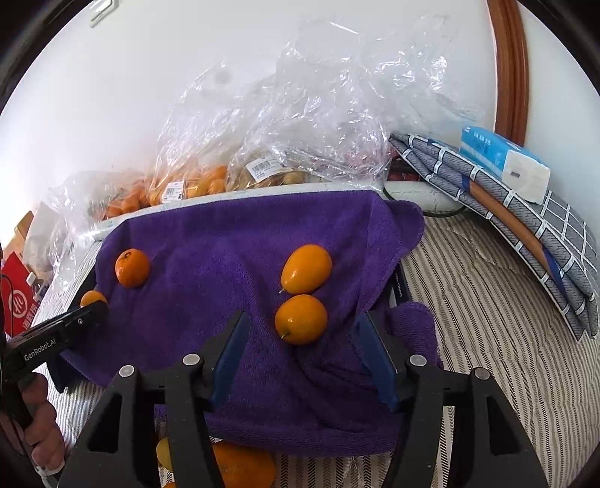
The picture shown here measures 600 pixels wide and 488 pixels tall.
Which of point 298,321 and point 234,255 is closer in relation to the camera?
point 298,321

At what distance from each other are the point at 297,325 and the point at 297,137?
0.233 metres

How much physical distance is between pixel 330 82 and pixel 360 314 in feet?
0.820

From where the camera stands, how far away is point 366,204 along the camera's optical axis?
206mm

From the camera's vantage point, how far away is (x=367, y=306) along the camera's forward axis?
0.143m

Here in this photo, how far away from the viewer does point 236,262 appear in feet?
0.669

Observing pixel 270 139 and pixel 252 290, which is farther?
pixel 270 139

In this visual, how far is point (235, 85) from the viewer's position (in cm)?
28.4

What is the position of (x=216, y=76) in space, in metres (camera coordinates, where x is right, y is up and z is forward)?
(-0.145, 0.294, 0.276)

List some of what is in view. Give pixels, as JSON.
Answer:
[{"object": "folded grey quilt", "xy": [524, 225]}, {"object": "tissue pack", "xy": [502, 161]}]

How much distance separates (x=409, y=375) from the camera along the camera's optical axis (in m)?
0.068

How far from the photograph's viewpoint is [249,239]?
225mm

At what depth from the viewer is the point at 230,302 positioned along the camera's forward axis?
0.175 metres

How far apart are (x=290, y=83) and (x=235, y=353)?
328mm

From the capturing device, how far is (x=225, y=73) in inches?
10.81

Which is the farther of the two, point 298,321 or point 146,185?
point 146,185

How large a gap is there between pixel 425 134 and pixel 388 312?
0.654 feet

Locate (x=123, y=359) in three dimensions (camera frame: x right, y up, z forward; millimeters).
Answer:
(-159, -91, 141)
